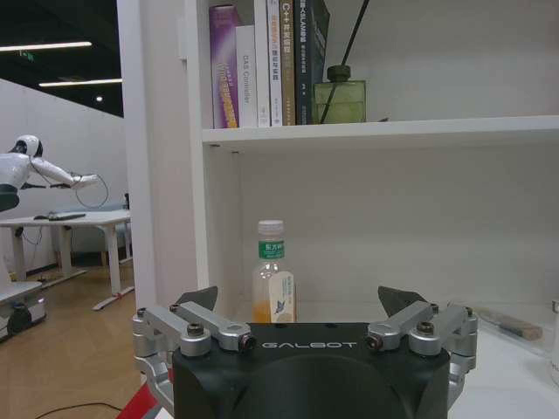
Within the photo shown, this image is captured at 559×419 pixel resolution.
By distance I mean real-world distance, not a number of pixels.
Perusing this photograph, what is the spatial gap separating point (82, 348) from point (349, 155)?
2.180 metres

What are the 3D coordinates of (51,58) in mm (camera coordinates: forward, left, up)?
(6196, 4147, 2826)

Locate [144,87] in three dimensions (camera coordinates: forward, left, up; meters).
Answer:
(0.754, 0.299, 0.279)

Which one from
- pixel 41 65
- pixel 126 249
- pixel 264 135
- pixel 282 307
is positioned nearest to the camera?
pixel 264 135

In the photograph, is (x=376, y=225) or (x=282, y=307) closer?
(x=282, y=307)

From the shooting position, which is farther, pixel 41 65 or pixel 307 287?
pixel 41 65

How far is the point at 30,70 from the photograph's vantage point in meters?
5.763

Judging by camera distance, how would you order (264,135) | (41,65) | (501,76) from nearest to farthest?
(264,135) < (501,76) < (41,65)

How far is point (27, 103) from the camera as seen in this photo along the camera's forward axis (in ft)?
12.589

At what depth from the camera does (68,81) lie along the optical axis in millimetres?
5629

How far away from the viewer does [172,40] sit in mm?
745

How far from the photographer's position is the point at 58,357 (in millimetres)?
2018

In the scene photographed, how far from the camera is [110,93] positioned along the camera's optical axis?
6.112 meters

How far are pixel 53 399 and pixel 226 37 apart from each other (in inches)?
74.46

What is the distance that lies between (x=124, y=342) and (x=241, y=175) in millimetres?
1923

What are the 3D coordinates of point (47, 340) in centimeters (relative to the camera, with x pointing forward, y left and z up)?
(223.8, 152.7, -83.2)

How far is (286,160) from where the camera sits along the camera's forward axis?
735 mm

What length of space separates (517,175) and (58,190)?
177.70 inches

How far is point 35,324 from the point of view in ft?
8.156

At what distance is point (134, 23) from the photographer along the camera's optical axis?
74.2 cm

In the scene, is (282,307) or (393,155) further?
(393,155)

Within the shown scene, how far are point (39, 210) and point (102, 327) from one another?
2104 millimetres

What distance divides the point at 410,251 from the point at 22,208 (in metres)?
4.062
